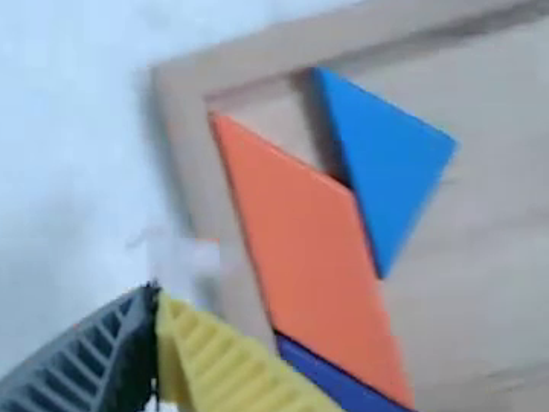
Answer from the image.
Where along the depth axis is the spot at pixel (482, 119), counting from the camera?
16.3cm
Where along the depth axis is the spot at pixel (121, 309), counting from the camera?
12.2cm
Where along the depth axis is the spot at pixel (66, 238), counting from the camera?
16.2cm
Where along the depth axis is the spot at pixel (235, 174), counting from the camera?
16.1cm
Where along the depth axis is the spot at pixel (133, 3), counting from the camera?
16.1cm
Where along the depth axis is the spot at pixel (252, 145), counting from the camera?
16.1cm
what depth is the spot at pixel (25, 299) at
16.2cm
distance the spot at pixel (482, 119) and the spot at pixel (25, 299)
11.5cm
